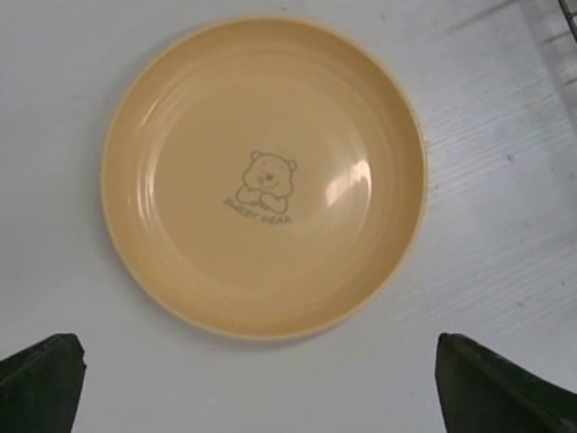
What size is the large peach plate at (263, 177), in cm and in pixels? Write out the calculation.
Actual size ≈ 19.9 cm
Edges: (192, 322), (336, 34)
Size in pixels = √((336 − 192)² + (322 − 34)²) = 322 px
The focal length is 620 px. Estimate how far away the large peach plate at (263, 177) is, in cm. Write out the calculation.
Distance = focal length × actual size ÷ size in pixels = 620 × 19.9 ÷ 322 = 38.3 cm
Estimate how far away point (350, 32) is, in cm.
40.2
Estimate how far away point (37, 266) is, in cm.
40.3
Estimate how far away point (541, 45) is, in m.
0.397
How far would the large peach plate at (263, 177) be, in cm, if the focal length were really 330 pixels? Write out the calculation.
Distance = focal length × actual size ÷ size in pixels = 330 × 19.9 ÷ 322 = 20.4 cm
